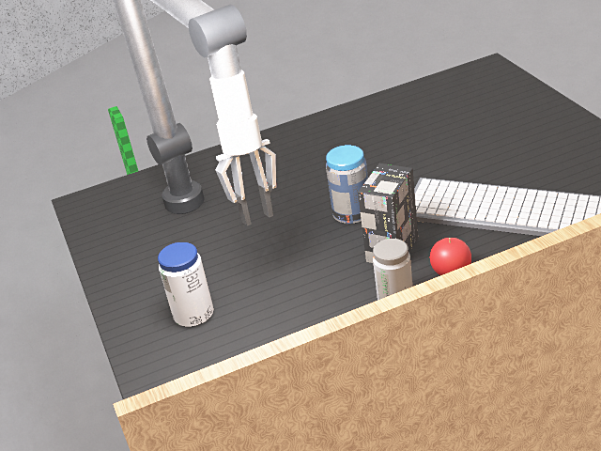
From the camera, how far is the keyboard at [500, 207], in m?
Approximately 1.73 m.
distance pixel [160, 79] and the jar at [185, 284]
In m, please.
Estimated: 0.44 m.
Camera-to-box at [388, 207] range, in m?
The depth is 1.57 m.
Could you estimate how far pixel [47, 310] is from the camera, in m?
Around 3.10 m.
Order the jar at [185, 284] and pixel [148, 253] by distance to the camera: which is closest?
The jar at [185, 284] is closest.
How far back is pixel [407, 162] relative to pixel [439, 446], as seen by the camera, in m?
Roughly 0.80 m farther from the camera.
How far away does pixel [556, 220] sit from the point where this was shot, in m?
1.66 m.
